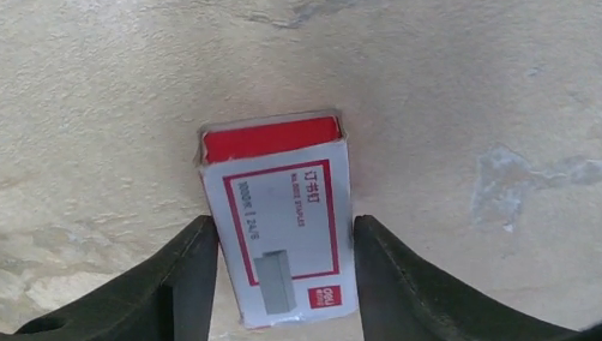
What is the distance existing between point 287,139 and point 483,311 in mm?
69

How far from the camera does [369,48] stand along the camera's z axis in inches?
5.09

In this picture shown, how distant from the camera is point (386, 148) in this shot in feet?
0.488

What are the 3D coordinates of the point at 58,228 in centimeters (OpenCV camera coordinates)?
(-7.4, 1.8, 15.6)

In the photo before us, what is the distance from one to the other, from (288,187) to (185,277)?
0.142 ft

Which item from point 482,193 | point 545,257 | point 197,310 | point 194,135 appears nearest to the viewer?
point 197,310

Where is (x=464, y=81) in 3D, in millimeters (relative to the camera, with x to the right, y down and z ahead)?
(43, -23, 137)

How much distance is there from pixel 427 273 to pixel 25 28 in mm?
103

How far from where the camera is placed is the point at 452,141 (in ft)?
0.491

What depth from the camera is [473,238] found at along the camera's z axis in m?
0.175

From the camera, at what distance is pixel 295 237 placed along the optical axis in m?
0.146

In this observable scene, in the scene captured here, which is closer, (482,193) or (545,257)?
(482,193)

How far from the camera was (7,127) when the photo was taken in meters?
0.133

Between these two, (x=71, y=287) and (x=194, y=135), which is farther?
(x=71, y=287)

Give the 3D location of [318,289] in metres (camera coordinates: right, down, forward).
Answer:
(0.005, 0.036, 0.158)

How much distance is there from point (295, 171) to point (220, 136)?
0.022m

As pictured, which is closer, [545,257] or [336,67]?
[336,67]

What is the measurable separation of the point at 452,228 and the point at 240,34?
9.5 cm

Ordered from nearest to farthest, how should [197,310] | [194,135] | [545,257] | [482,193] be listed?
[197,310], [194,135], [482,193], [545,257]

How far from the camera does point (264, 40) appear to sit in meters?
0.125

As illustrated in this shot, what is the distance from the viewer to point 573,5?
12.7 centimetres

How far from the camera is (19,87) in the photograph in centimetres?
12.6

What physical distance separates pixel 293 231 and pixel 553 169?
0.082 metres
